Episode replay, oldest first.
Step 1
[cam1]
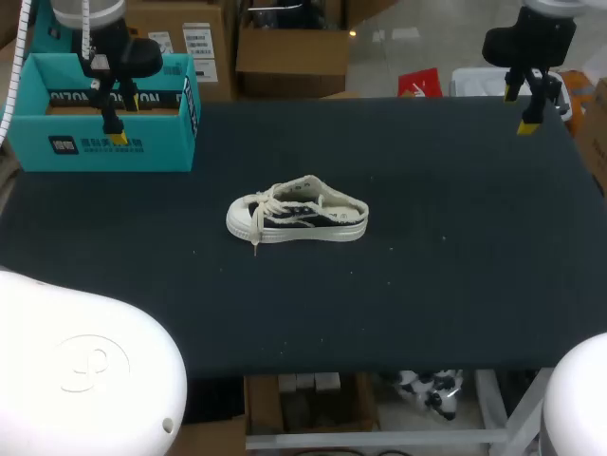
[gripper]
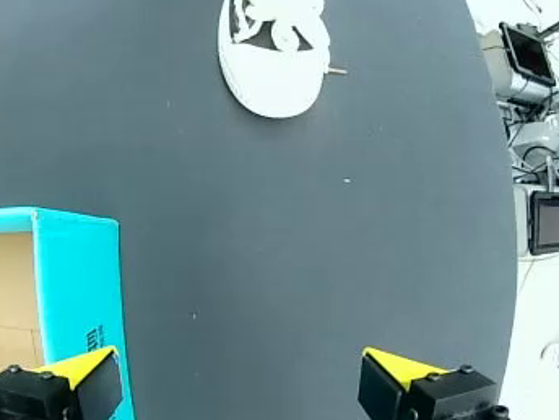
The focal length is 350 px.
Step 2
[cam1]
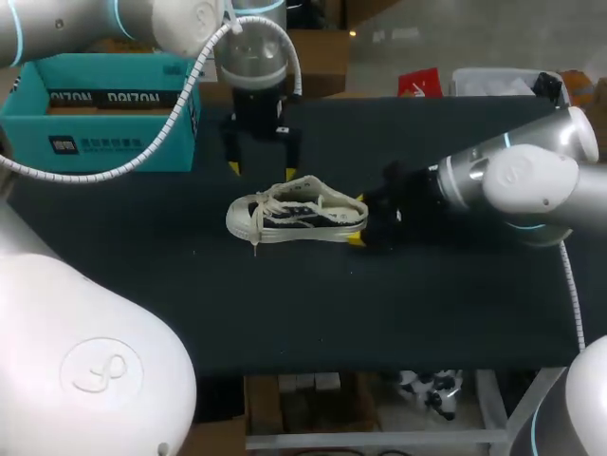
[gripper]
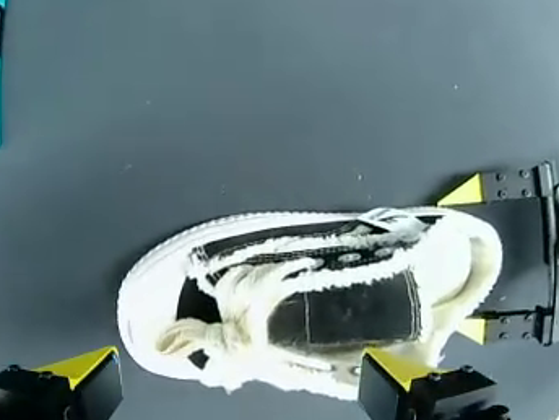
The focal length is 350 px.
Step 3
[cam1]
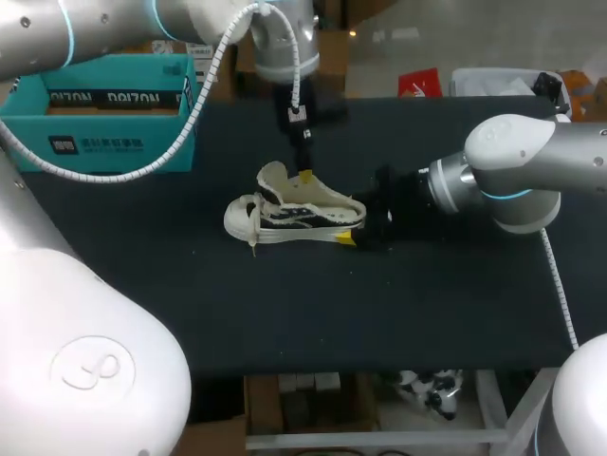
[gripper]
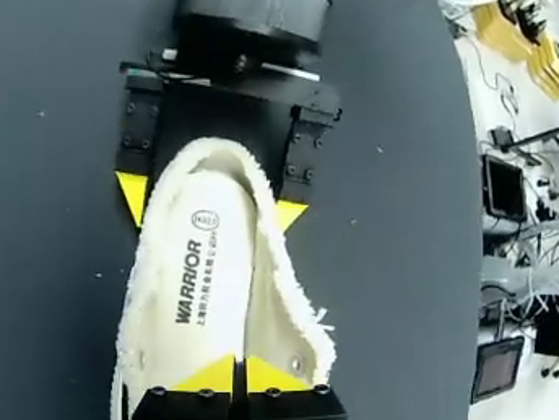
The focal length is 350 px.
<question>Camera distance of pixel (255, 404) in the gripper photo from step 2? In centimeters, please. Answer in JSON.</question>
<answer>{"estimate_cm": 23.4}</answer>
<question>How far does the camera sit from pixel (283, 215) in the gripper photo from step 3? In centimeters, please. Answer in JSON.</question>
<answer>{"estimate_cm": 21.4}</answer>
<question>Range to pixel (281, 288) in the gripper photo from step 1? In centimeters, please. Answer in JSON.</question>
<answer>{"estimate_cm": 31.4}</answer>
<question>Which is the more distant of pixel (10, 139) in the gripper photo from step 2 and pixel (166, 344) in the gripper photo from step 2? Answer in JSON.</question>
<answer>{"estimate": "pixel (10, 139) in the gripper photo from step 2"}</answer>
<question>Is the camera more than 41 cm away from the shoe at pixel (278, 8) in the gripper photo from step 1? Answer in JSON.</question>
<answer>{"estimate": false}</answer>
